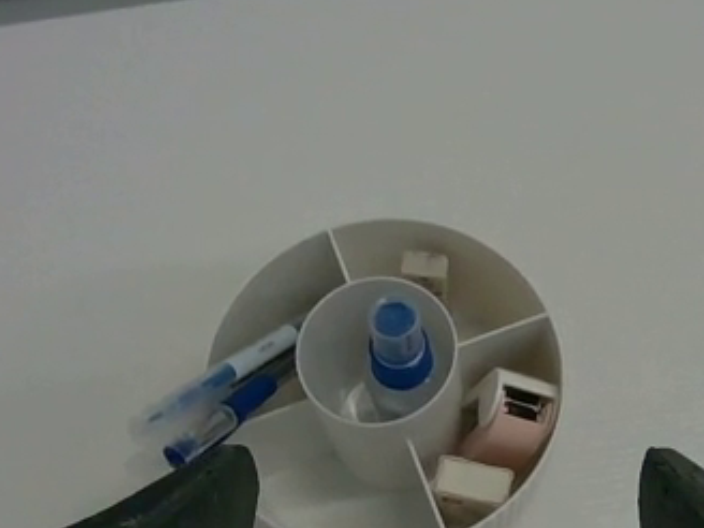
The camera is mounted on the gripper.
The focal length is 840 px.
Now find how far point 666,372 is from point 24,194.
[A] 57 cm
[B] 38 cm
B
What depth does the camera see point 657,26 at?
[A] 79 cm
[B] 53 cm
B
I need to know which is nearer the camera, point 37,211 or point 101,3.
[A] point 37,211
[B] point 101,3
A
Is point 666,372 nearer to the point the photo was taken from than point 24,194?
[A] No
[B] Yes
B
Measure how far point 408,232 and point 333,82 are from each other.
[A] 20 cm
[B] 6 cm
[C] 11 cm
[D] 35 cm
A
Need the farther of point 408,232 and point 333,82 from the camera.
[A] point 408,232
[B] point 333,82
B
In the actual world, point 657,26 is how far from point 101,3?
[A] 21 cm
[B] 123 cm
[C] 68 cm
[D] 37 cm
D
